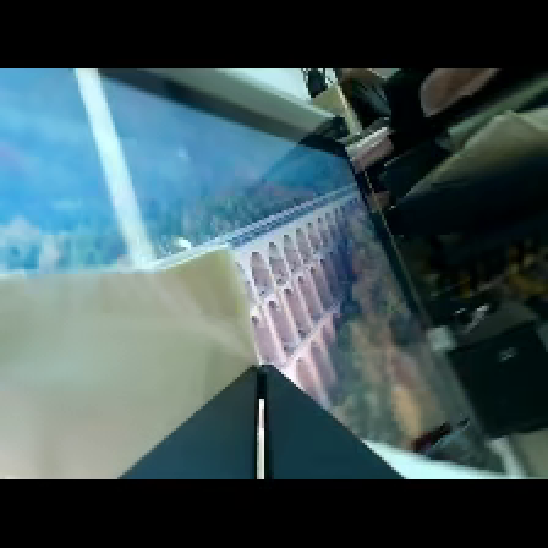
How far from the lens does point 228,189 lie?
955 millimetres

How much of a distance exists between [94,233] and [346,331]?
49.1cm

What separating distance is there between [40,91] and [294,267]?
1.546ft

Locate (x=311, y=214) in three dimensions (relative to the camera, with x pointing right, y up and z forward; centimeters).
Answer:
(10.4, 13.6, 112.7)

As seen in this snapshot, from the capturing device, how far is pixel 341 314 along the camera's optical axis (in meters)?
1.035

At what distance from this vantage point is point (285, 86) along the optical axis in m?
1.291

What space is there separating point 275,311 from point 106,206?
0.994 feet

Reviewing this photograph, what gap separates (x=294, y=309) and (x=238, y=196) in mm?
207

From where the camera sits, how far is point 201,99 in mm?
1032

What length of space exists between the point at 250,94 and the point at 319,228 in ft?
0.984

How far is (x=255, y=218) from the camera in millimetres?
978

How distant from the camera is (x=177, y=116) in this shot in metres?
0.954

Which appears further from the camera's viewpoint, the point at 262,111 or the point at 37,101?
the point at 262,111

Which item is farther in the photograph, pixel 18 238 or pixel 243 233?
pixel 243 233

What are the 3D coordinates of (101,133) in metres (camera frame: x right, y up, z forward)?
(-0.213, 0.208, 0.804)

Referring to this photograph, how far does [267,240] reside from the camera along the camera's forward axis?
0.973 meters

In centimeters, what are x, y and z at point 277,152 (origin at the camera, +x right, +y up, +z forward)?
(3.9, 25.6, 113.8)

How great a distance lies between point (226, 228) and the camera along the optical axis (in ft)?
2.969

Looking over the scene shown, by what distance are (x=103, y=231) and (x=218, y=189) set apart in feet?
0.871

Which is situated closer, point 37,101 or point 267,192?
point 37,101

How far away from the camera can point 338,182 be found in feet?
4.189
